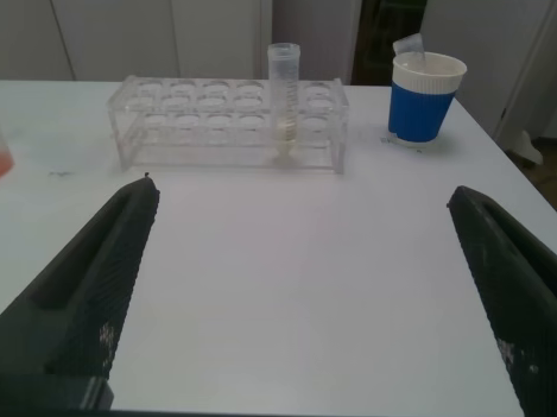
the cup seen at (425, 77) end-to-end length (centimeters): 10.4
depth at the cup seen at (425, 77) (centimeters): 39.8
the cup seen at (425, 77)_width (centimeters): 6.4
